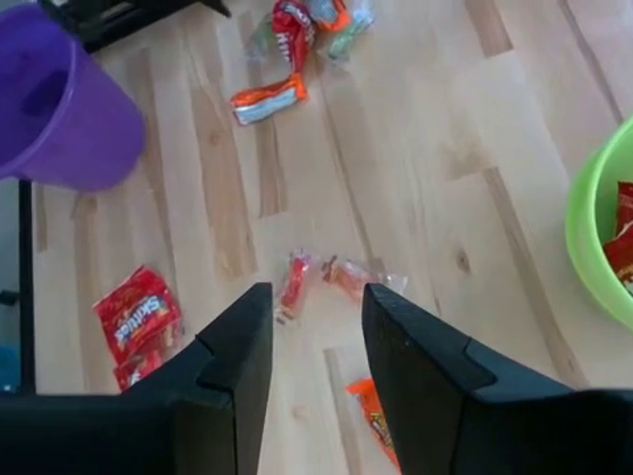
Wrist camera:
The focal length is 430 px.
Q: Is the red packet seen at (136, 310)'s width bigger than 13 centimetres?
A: No.
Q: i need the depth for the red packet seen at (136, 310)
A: 41.8 centimetres.
